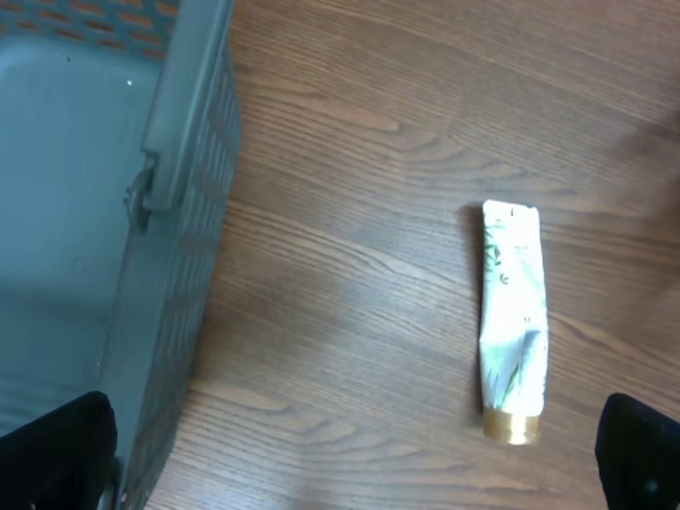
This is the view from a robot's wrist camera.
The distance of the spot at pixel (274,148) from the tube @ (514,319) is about 11 in.
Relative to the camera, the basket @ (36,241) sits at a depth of 16 in.
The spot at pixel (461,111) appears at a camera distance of 17 in.
